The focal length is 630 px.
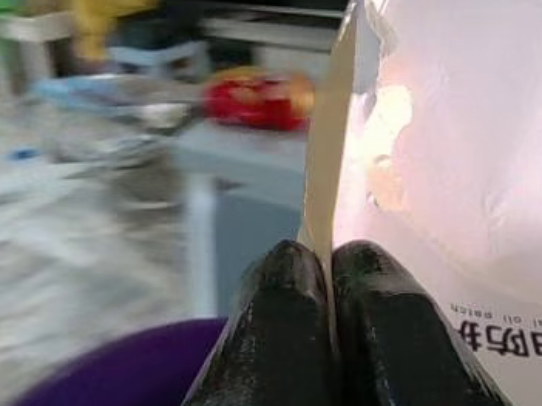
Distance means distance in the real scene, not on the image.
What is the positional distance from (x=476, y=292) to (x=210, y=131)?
957 mm

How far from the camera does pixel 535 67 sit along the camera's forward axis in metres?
0.164

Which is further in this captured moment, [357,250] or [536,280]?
[536,280]

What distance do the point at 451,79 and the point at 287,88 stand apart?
89.1 centimetres

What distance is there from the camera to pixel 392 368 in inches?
2.48

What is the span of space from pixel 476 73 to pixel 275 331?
0.113 metres

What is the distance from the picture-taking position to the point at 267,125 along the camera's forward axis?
105.8cm

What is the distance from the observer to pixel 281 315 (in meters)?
0.068

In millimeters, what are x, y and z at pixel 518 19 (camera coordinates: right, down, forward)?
(63, -47, 161)

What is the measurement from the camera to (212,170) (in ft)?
3.327

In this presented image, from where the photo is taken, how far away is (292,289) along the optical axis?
7.3cm

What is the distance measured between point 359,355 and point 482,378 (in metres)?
0.013

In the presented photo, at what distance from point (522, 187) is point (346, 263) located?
0.297ft

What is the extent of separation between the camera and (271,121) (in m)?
1.048

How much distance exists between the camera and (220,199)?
0.600 meters

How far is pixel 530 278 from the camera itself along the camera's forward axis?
5.81 inches

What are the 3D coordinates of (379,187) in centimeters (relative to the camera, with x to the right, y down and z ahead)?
(2.3, -0.3, 13.6)

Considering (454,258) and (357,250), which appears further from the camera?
(454,258)

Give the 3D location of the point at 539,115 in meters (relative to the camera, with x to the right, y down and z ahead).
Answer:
(0.070, -0.023, 0.164)
